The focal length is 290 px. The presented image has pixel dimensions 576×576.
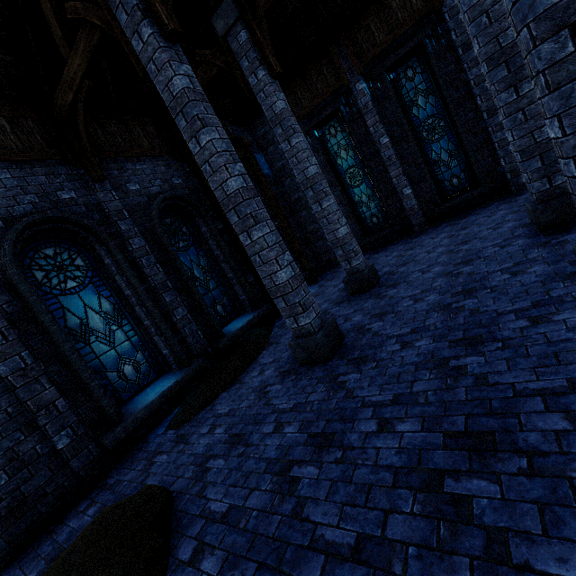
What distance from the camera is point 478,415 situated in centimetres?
252

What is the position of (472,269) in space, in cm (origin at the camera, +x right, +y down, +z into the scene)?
(344, -34, 538)

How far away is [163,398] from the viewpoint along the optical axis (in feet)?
19.4

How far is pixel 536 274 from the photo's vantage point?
413cm

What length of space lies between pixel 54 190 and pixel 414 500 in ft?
25.5

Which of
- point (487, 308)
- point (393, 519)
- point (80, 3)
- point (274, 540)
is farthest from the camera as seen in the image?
point (80, 3)

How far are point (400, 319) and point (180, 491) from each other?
4076mm

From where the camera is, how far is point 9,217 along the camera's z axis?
17.2ft

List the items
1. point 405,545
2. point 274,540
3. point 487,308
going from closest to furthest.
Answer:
point 405,545, point 274,540, point 487,308

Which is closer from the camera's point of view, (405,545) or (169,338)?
(405,545)

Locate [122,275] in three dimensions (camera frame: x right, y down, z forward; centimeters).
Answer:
(-365, -27, 637)

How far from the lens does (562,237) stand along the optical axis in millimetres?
4773

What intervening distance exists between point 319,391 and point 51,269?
5775 millimetres

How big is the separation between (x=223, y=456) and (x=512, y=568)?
3182mm

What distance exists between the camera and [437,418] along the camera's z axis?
8.87 ft

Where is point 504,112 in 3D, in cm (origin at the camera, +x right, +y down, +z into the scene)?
(375, -303, 499)

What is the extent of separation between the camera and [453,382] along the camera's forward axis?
119 inches

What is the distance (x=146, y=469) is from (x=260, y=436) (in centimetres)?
223

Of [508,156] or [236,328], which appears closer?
[236,328]

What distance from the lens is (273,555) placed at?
2.29 meters

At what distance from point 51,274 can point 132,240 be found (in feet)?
5.60

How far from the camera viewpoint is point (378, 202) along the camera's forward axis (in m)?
11.5

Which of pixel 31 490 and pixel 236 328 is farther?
pixel 236 328
